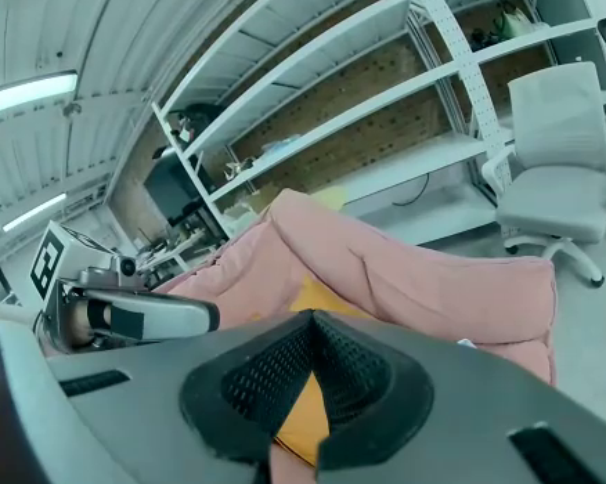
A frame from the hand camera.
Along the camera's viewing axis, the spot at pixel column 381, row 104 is 0.89 m out.
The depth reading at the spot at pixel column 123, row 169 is 3.32 m.
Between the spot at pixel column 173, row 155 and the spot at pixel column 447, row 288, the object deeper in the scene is the spot at pixel column 173, row 155.
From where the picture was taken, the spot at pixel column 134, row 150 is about 2.88 m away.
